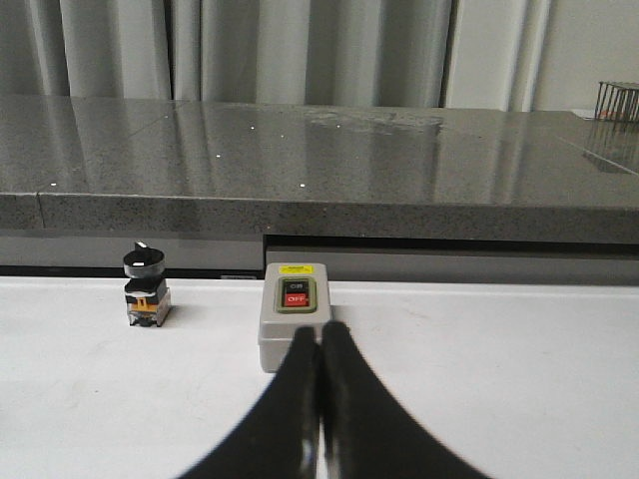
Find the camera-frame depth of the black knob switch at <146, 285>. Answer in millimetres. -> Around 436 mm.
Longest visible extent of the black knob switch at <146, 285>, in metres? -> I make the black knob switch at <146, 285> about 0.077 m.
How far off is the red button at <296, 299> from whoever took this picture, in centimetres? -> 40.6 cm or so.
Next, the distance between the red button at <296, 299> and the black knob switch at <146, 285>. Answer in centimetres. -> Straight line: 13.7 cm.
